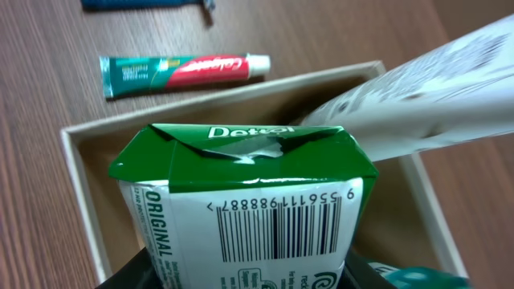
Question: For alignment with the box at (402, 227), what lateral step should the arm take? (Unit: metres) Number only. Positive means right.
Answer: 0.108

Question: Depth to the box at (402, 227), please. (Unit: metres) Number only.
Answer: 0.190

